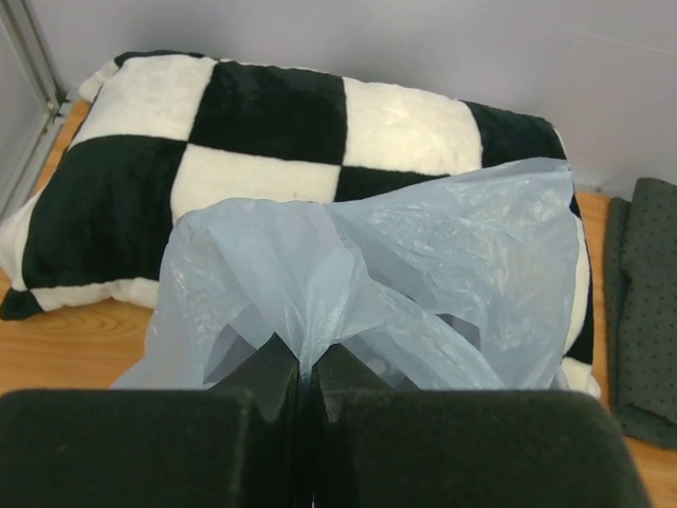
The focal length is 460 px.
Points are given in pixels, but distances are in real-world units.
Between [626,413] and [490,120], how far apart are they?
1.323 feet

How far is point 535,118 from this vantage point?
59.0 cm

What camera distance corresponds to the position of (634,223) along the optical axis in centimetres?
72.2

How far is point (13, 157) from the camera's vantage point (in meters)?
0.61

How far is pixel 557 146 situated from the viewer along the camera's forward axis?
1.891 feet

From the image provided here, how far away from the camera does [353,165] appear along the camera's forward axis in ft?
1.46

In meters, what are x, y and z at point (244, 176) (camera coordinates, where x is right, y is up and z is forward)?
(-0.088, 0.072, 0.422)

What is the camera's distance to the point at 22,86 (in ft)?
2.00

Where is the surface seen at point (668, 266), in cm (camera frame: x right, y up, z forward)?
(48.5, -1.8, 70.2)

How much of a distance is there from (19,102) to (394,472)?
767 millimetres

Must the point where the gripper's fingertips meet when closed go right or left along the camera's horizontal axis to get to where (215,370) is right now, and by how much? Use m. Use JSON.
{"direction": "left", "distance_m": 0.028}

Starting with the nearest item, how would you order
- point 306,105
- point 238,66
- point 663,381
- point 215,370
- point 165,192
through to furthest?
point 215,370 < point 165,192 < point 306,105 < point 238,66 < point 663,381

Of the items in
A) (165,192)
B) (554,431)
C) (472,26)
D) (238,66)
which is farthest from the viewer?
(472,26)

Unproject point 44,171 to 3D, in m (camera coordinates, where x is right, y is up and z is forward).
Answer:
(-0.397, 0.111, 0.588)

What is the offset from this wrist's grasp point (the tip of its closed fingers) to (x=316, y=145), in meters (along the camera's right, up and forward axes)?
(-0.011, 0.126, 0.297)

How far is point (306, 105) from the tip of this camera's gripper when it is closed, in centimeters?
36.2

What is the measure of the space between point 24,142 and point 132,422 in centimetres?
76.7

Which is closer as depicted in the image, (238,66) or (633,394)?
(238,66)

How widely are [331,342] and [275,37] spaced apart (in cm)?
57.5

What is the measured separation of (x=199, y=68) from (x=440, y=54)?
31.2 cm

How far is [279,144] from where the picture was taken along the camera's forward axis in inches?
17.32

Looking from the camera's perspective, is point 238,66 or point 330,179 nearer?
point 330,179

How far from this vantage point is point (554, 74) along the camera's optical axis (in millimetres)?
626

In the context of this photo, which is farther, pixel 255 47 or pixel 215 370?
pixel 255 47

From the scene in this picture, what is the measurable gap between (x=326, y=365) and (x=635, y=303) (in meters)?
0.69

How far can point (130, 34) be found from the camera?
0.59 m

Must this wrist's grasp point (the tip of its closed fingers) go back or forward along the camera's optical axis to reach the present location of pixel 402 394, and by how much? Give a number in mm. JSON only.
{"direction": "back", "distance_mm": 113}
